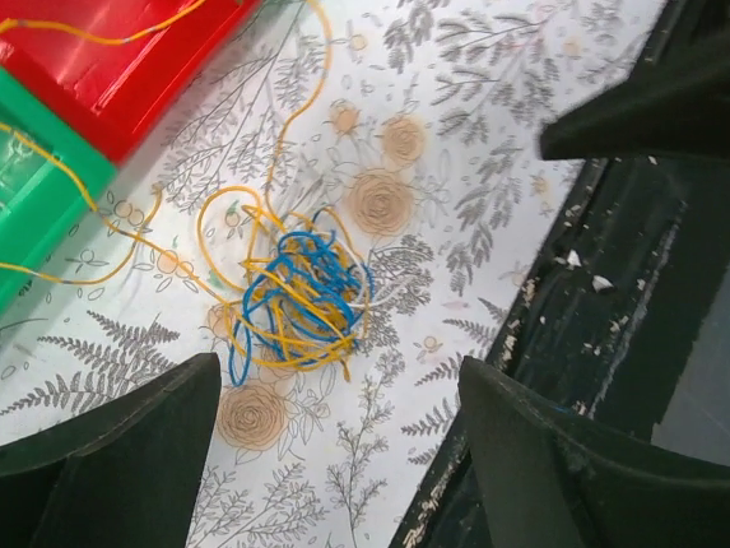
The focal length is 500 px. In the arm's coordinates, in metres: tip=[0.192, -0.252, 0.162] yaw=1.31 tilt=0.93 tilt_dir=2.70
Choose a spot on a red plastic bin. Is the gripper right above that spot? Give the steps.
Red plastic bin: at (108, 92)
Where the gripper would land: (282, 347)
Error right in the picture: about -0.088 m
Error up in the picture: about 0.119 m
Picture right, in the arm's axes = (cos(yaw), sin(yaw)) = (cos(1.31), sin(1.31)) = (0.258, 0.966)
Picture up, in the arm's axes = (-sin(yaw), cos(yaw)) = (-0.966, 0.258)
Move = error right * picture right + error up * picture up = -0.088 * (0.258, 0.966) + 0.119 * (-0.966, 0.258) = (-0.138, -0.054) m
Target = tip + move = (0.192, -0.252) + (-0.138, -0.054) = (0.054, -0.306) m
Length of the move = sqrt((-0.138)^2 + (-0.054)^2) = 0.148 m
Lined up (within 0.02 m)? 0.148 >= 0.02, so no
